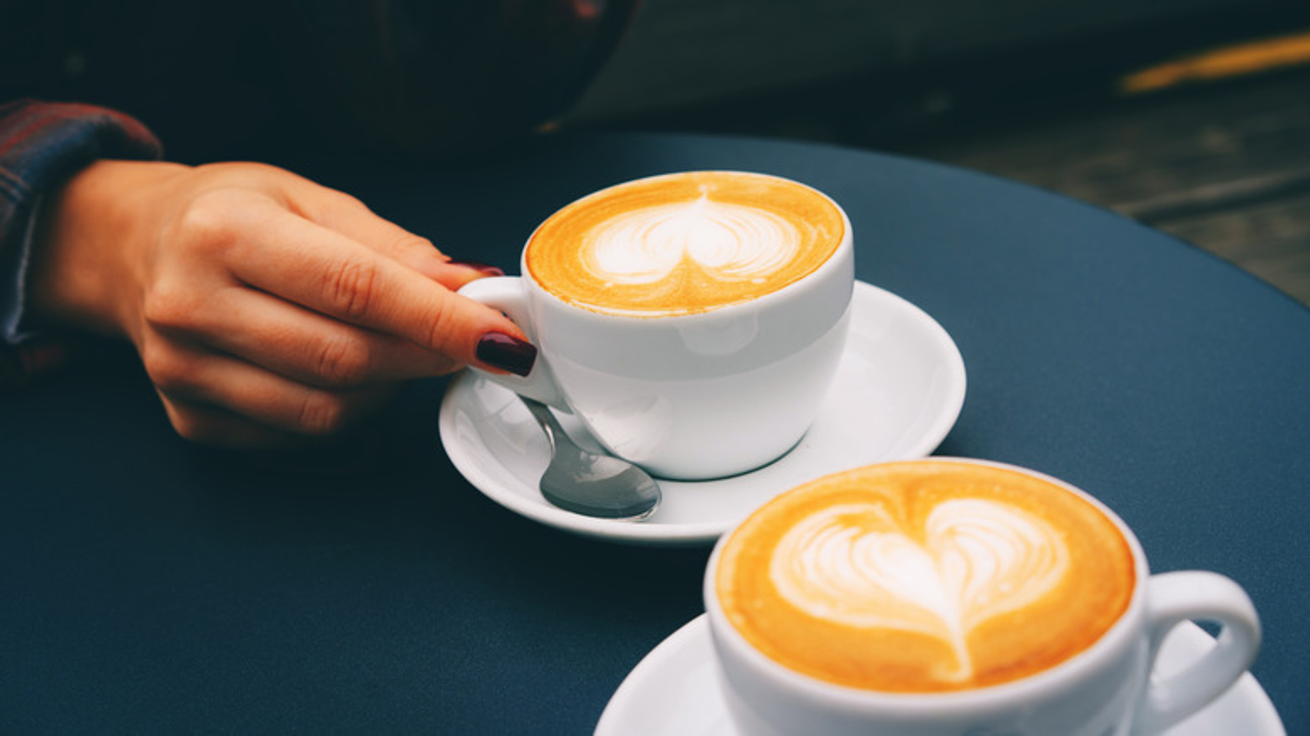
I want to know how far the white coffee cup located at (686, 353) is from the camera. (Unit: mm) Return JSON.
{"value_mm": 418}
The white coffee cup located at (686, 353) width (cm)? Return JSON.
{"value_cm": 10.3}
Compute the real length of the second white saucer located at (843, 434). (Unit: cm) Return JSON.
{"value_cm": 15.1}
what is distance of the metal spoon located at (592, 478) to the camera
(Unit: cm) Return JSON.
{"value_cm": 44.3}
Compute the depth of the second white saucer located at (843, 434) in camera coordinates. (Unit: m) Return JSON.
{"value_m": 0.463}
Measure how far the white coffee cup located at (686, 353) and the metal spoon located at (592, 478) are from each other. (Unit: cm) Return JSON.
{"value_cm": 5.1}
